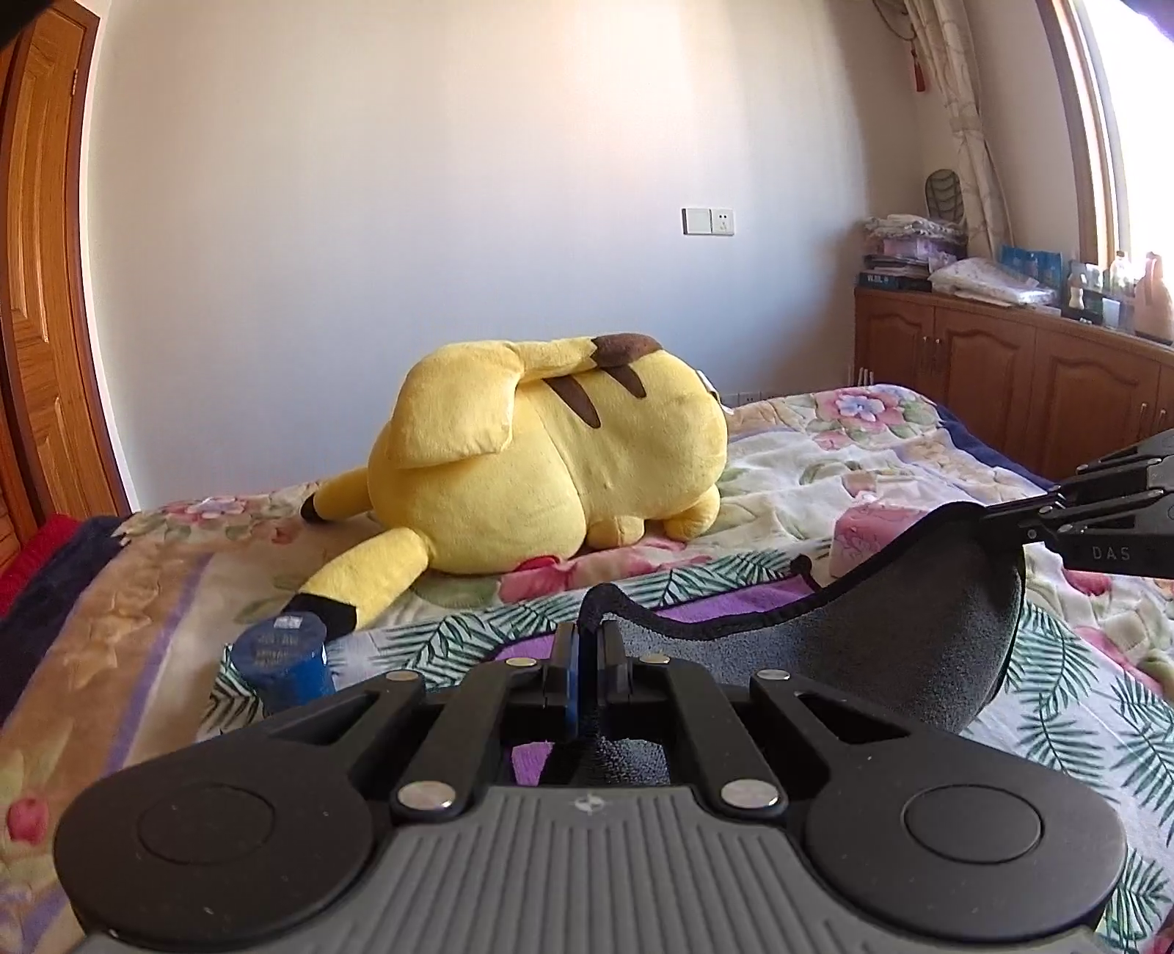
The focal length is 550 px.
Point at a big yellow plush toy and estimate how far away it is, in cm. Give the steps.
Location: (507, 455)
Edges: (459, 344), (520, 564)
Size in pixels = √((520 - 459)² + (564 - 344)²) = 228 px
Physical size ≈ 22.5 cm
Distance = focal length · physical size / size in pixels = 550 · 22.5 / 228 = 54.3 cm
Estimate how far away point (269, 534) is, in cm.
61.8
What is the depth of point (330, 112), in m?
1.063
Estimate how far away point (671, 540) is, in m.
0.606
